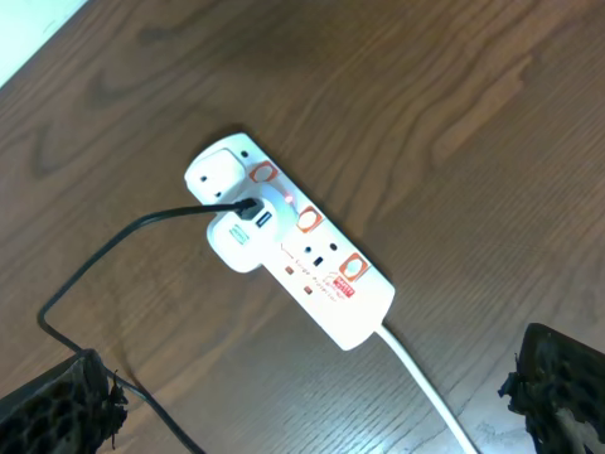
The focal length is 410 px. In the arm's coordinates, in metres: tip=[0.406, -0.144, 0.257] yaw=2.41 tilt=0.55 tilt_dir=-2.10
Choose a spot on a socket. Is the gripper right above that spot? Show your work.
Socket: pixel (319, 265)
Where the gripper would land: (335, 299)
Error right in the picture ≈ -0.013 m
Error up in the picture ≈ 0.028 m
Picture right, in the arm's axes = (cos(yaw), sin(yaw)) = (cos(2.41), sin(2.41)) = (-0.744, 0.668)
Picture up, in the arm's axes = (-sin(yaw), cos(yaw)) = (-0.668, -0.744)
Move = error right × picture right + error up × picture up = -0.013 × (-0.744, 0.668) + 0.028 × (-0.668, -0.744) = (-0.009, -0.030) m
New position = tip + move = (0.406, -0.144) + (-0.009, -0.030) = (0.397, -0.174) m
Distance to move = √((-0.009)² + (-0.030)²) = 0.031 m
Lined up (within 0.02 m)? 0.031 ≥ 0.02, so no
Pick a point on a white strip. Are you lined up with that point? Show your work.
White strip: pixel (296, 252)
Where the gripper would land: (335, 299)
Error right in the picture ≈ -0.031 m
Error up in the picture ≈ 0.038 m
Picture right, in the arm's axes = (cos(yaw), sin(yaw)) = (cos(2.41), sin(2.41)) = (-0.744, 0.668)
Picture up, in the arm's axes = (-sin(yaw), cos(yaw)) = (-0.668, -0.744)
Move = error right × picture right + error up × picture up = -0.031 × (-0.744, 0.668) + 0.038 × (-0.668, -0.744) = (-0.002, -0.049) m
New position = tip + move = (0.406, -0.144) + (-0.002, -0.049) = (0.404, -0.193) m
Distance to move = √((-0.002)² + (-0.049)²) = 0.049 m
Lined up (within 0.02 m)? 0.049 ≥ 0.02, so no
